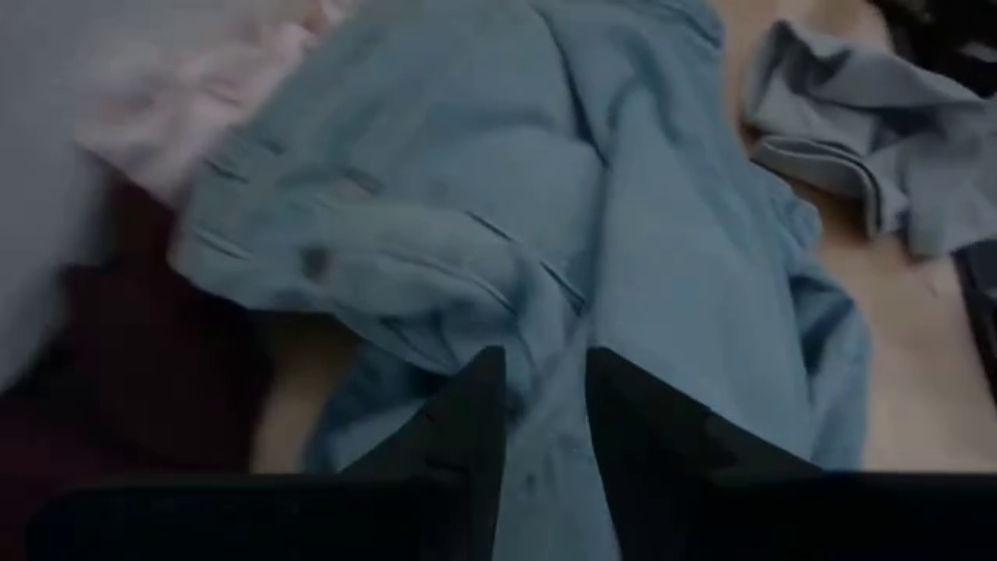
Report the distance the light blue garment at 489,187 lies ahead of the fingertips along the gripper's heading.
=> It's 7.6 cm.
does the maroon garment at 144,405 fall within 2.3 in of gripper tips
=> no
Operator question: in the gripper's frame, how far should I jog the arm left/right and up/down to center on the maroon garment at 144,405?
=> In the gripper frame, pointing the fingers straight at the maroon garment at 144,405 calls for a shift of 12.5 cm to the left and 3.5 cm down.
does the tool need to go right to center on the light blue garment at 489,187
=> no
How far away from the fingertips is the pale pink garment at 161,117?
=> Roughly 15.3 cm.
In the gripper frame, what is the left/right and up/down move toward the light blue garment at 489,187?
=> You'd move 1.5 cm to the left and 2.8 cm up.
